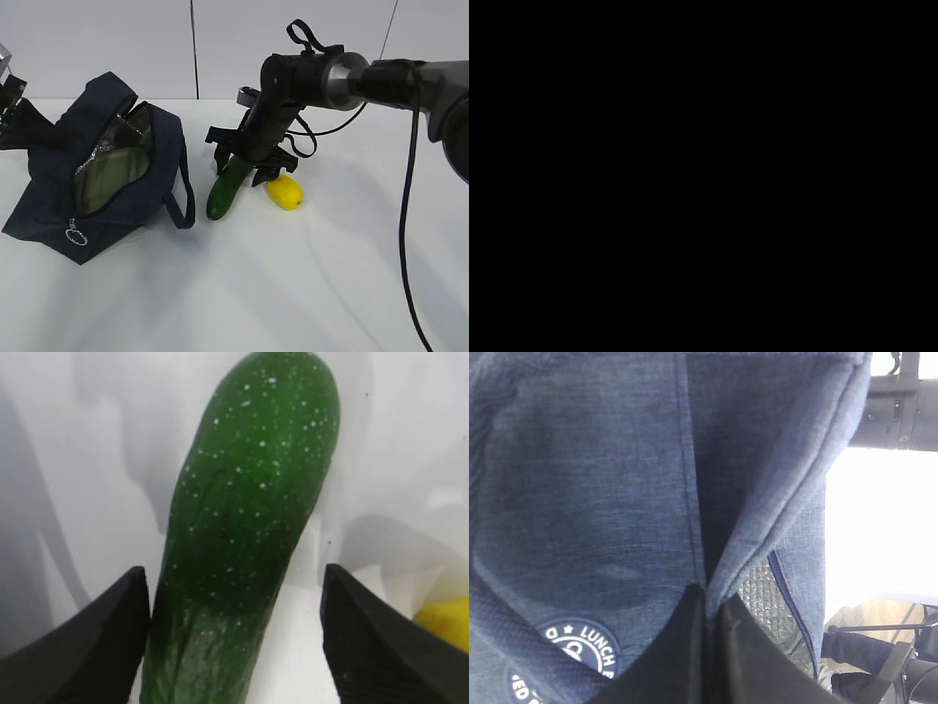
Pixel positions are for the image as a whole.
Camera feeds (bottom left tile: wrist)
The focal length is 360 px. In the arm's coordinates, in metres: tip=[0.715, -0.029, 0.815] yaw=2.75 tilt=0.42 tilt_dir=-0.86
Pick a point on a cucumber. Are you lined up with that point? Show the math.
Cucumber: pixel (250, 520)
Where the gripper would land: (233, 590)
Offset right in the picture: about 0.012 m
Offset up in the picture: about 0.030 m
Picture right, in the arm's axes = (cos(yaw), sin(yaw)) = (cos(2.75), sin(2.75)) = (-0.924, 0.382)
Picture up, in the arm's axes = (-sin(yaw), cos(yaw)) = (-0.382, -0.924)
Move = offset right * picture right + offset up * picture up = 0.012 * (-0.924, 0.382) + 0.030 * (-0.382, -0.924) = (-0.023, -0.023) m
New position = tip + move = (0.715, -0.029) + (-0.023, -0.023) = (0.692, -0.052) m
Length of the move = sqrt((-0.023)^2 + (-0.023)^2) = 0.033 m
Lined up (within 0.02 m)? 0.033 >= 0.02, so no
